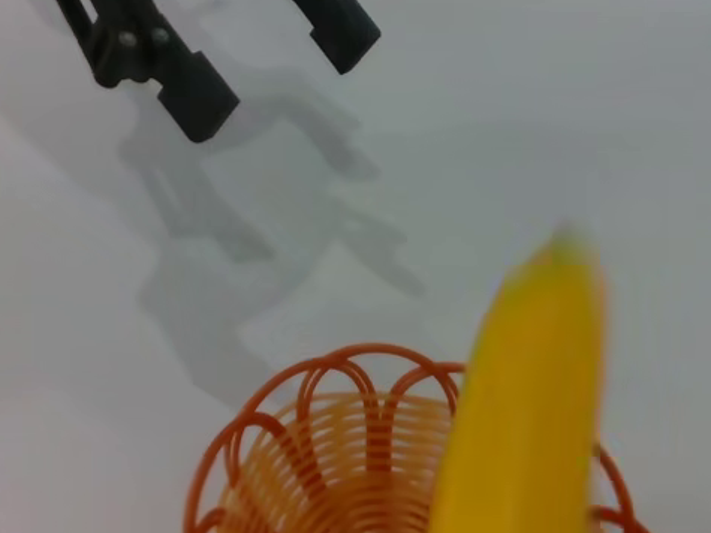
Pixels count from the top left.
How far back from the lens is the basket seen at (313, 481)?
26.5 cm

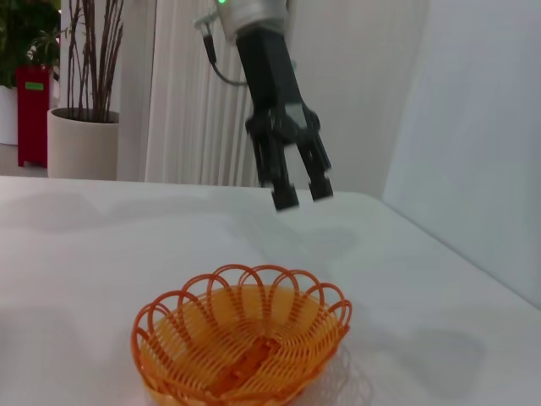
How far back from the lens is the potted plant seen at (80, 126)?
190.9 cm

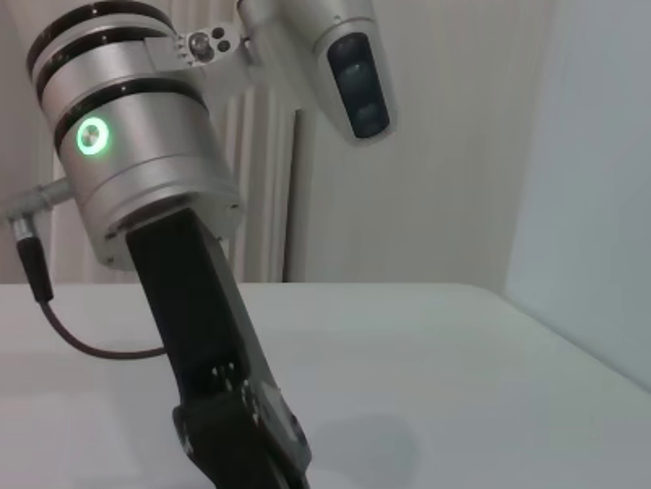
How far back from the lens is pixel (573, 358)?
70.8 cm

